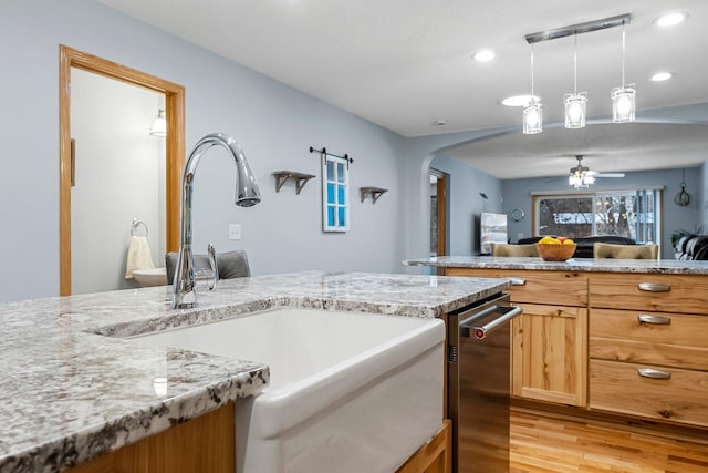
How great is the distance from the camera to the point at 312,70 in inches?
136

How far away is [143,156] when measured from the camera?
3852 mm

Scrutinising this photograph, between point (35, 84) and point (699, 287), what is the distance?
11.0ft

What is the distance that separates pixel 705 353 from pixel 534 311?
2.67ft

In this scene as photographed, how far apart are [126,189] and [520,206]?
8.58 m

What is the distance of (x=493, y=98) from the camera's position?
13.3ft

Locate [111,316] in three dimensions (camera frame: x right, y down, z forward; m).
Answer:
(-0.49, 0.16, 0.98)

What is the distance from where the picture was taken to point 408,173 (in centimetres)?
557

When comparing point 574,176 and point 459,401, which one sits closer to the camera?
point 459,401

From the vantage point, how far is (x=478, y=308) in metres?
1.37

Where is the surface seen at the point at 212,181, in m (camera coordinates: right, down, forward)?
(-0.91, -0.36, 3.11)

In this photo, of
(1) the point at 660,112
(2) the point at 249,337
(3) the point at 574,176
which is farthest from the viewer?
(3) the point at 574,176

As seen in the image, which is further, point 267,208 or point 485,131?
point 485,131

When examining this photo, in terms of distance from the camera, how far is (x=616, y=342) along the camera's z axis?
8.44 feet

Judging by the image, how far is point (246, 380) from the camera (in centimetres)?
55

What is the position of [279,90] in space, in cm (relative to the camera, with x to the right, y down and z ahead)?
(-58, -112, 370)

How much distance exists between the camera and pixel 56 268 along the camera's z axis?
2.30 meters

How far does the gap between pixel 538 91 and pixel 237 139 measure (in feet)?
8.03

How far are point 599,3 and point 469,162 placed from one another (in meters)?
5.41

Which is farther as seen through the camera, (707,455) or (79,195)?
(79,195)

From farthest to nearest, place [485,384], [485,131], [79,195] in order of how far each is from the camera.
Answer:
[485,131] > [79,195] > [485,384]

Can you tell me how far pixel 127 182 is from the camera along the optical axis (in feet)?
12.3

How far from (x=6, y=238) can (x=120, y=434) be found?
7.12ft
